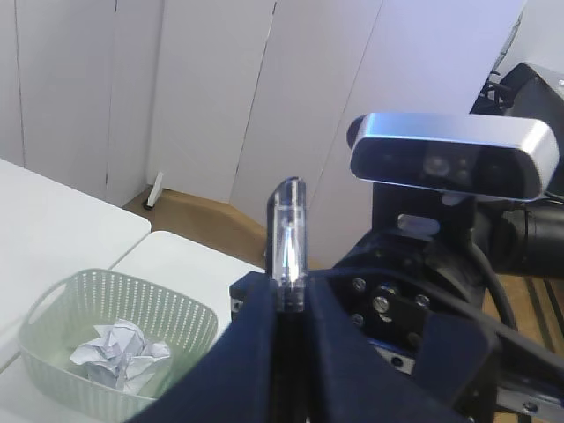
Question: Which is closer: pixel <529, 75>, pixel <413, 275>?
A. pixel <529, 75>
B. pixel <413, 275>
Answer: B

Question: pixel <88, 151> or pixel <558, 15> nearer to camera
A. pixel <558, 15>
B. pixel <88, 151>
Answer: B

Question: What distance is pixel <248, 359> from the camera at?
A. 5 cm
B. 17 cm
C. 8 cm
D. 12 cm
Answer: C

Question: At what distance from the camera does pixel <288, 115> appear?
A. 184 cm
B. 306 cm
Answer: A

